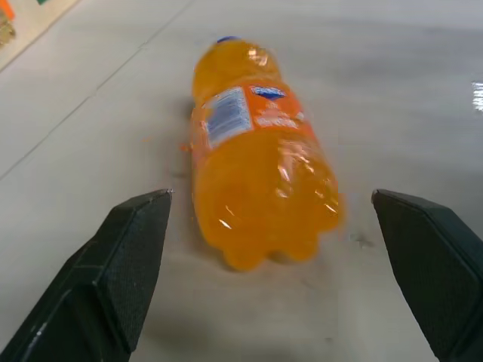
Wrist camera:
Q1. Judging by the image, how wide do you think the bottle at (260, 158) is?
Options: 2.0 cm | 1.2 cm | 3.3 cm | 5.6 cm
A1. 5.6 cm

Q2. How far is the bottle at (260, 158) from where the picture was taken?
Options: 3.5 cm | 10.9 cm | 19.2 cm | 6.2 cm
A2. 10.9 cm

